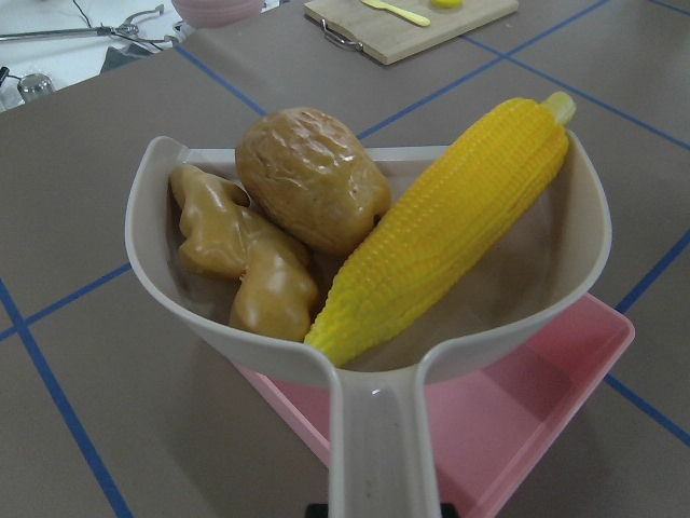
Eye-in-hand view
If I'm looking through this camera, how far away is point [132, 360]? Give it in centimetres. 48.9 centimetres
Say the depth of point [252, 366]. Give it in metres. 0.191 metres
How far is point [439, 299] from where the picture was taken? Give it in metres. 0.227 metres
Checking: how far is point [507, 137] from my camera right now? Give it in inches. 9.1 inches
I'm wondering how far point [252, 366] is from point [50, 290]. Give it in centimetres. 45.1 centimetres
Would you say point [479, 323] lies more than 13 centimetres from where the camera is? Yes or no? yes
